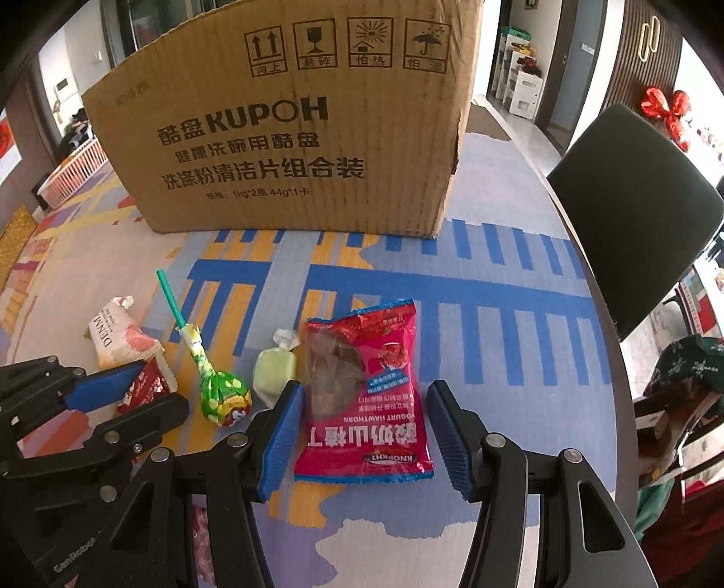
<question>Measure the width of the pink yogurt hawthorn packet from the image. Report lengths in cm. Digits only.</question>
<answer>4.7</answer>
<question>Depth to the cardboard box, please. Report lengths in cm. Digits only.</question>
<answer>10.1</answer>
